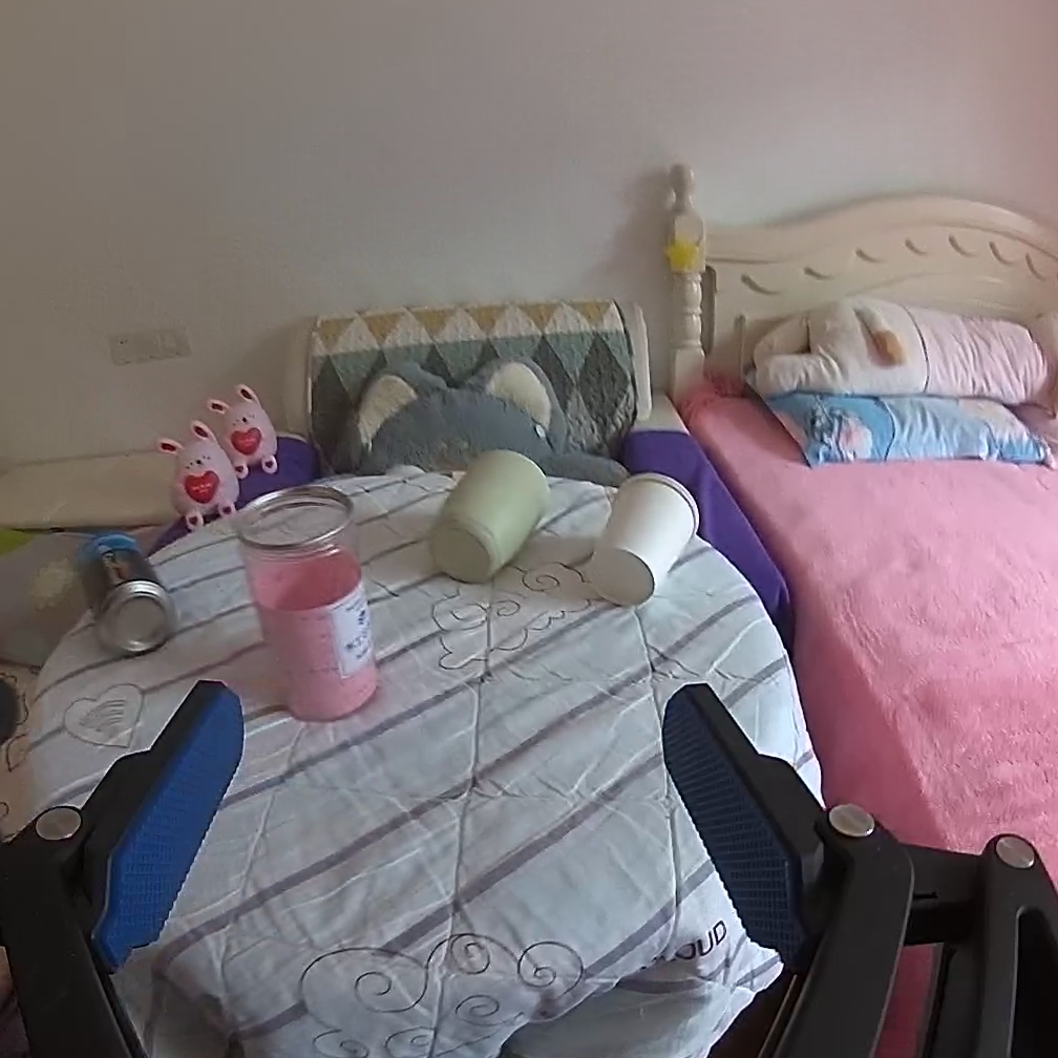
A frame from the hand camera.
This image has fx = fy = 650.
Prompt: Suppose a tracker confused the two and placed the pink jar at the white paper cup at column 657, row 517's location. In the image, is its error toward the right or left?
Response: Right.

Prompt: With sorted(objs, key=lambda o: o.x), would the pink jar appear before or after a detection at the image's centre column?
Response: Before.

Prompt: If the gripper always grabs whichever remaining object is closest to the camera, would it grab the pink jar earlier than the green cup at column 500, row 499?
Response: Yes.

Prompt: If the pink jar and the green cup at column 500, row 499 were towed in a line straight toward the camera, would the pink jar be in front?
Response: Yes.

